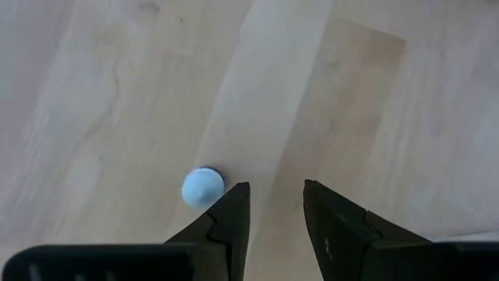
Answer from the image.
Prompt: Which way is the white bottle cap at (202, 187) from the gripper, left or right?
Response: Left

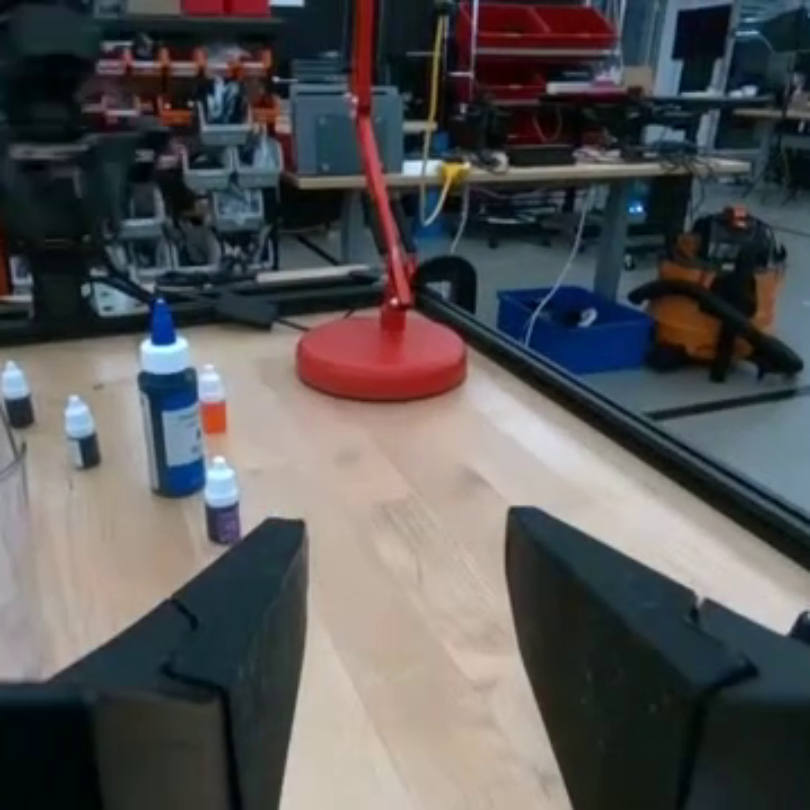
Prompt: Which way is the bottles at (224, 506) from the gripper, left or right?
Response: Left

